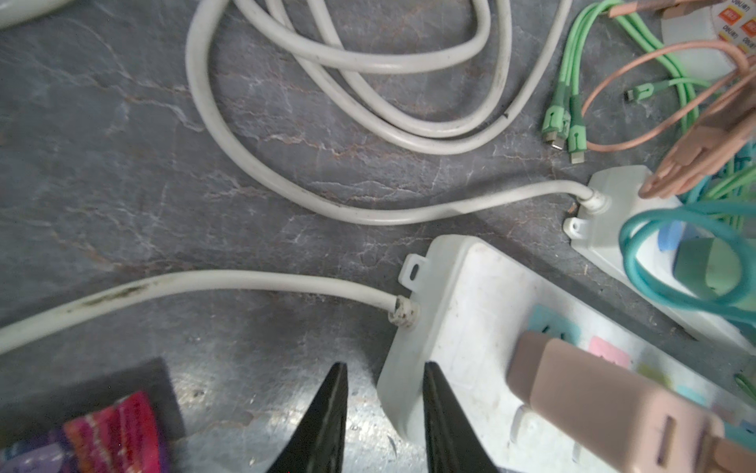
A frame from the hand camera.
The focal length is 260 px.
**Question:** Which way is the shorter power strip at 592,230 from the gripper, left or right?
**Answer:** Right.

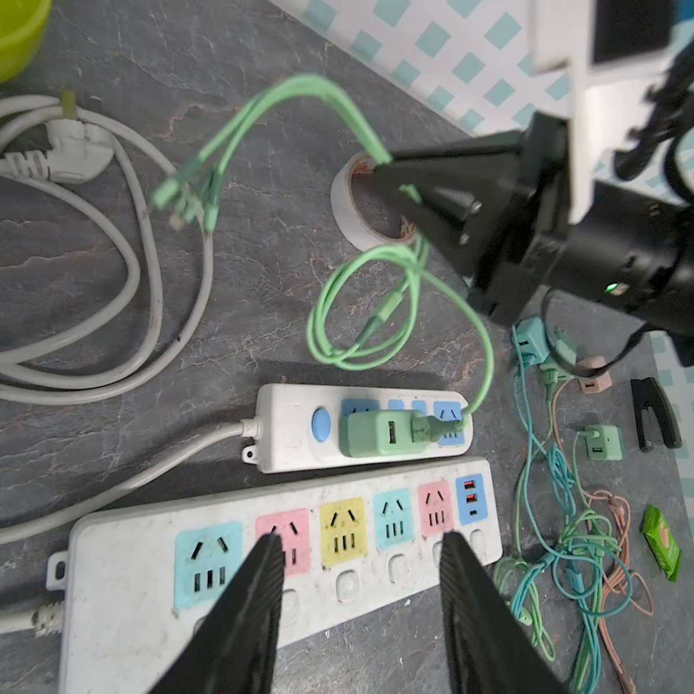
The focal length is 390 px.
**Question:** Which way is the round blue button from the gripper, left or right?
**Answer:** Left.

